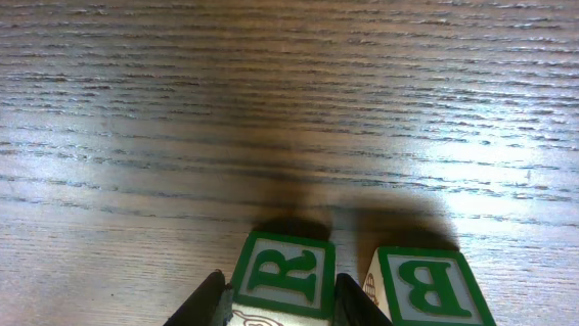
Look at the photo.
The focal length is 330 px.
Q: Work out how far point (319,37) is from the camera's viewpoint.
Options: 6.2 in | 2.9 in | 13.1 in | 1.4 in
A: 2.9 in
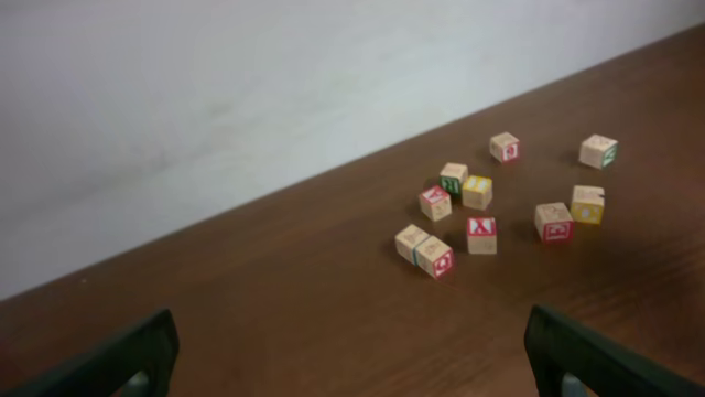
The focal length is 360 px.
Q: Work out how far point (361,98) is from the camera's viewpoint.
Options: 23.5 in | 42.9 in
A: 23.5 in
